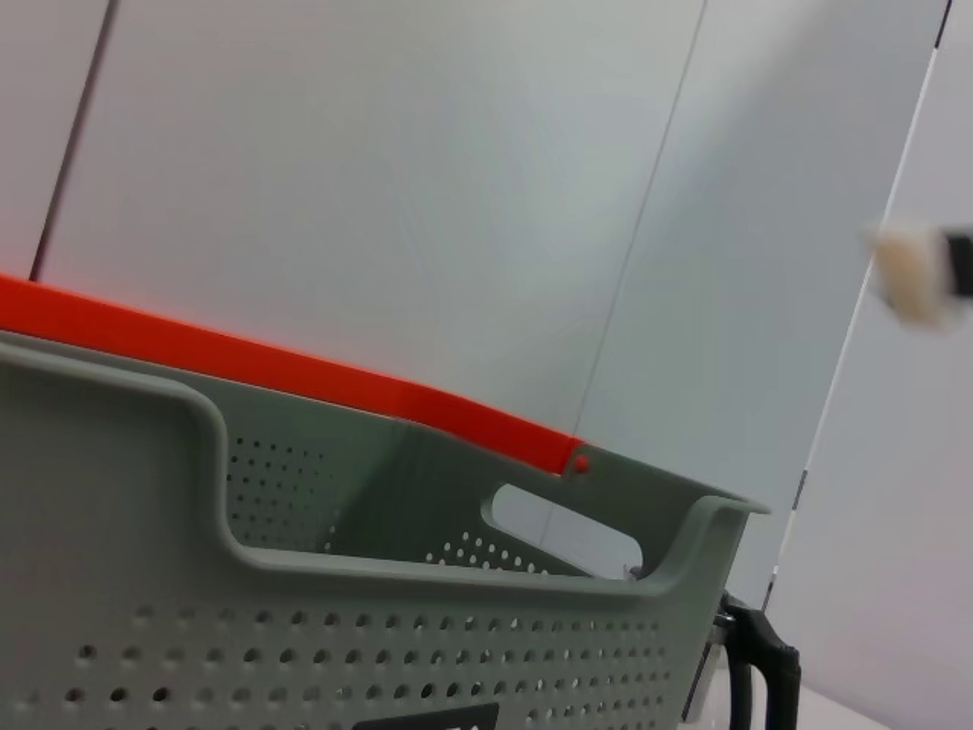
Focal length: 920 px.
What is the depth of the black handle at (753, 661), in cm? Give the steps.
True size ≈ 4.2 cm
Endpoints: (728, 664), (798, 658)
Apparent size = √((798 - 728)² + (664 - 658)²) = 70 px
Depth = focal length × true size / apparent size = 920 × 4.2 / 70 = 55.2 cm
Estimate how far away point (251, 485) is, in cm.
50.4
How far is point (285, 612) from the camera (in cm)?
23.7
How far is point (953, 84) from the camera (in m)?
0.919
